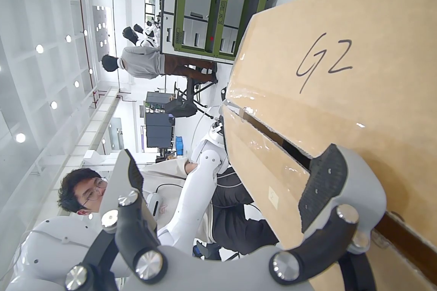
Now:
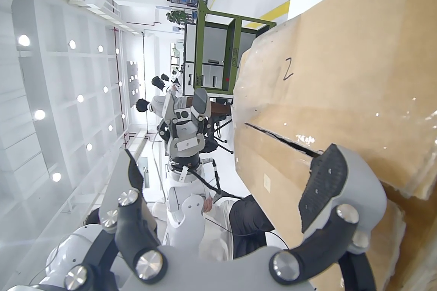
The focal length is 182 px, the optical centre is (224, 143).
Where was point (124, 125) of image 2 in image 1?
[93, 81]
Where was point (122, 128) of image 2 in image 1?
[90, 85]
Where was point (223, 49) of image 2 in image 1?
[208, 1]
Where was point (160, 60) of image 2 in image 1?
[133, 7]
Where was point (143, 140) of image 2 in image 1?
[115, 99]
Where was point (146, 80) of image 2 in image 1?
[116, 30]
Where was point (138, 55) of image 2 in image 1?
out of view
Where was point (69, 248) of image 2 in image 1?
[29, 247]
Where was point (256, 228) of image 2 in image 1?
[237, 202]
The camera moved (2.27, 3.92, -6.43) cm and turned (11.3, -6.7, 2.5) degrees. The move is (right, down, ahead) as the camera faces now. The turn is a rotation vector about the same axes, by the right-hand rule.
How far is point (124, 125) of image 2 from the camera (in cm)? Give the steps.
In image 1: (93, 81)
Lens distortion: small
With the camera's turn undone = (93, 81) rotated by (-11.3, 6.7, -2.5) degrees = (126, 127)
Parallax in x = 126 − 124 = 2 px, too small to triangulate
Depth by eye ≈ 669.2 cm
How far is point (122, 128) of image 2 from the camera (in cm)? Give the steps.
In image 1: (90, 85)
Lens distortion: small
With the camera's turn undone = (90, 85) rotated by (-11.3, 6.7, -2.5) degrees = (123, 130)
Parallax in y = 130 − 128 = 2 px, too small to triangulate
Depth by eye ≈ 670.1 cm
